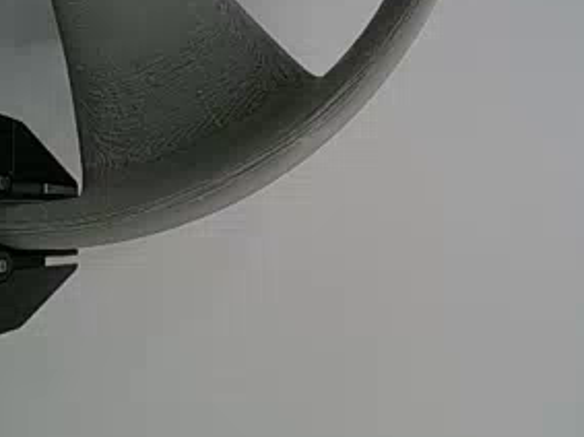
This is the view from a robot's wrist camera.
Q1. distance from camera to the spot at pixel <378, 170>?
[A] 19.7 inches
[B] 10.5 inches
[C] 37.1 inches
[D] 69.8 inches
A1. B

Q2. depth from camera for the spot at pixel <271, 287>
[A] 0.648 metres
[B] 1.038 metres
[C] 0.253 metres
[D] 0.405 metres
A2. C

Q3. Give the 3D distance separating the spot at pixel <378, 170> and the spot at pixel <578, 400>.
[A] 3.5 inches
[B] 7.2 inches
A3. B

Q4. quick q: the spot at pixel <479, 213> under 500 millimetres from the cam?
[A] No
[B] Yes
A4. B

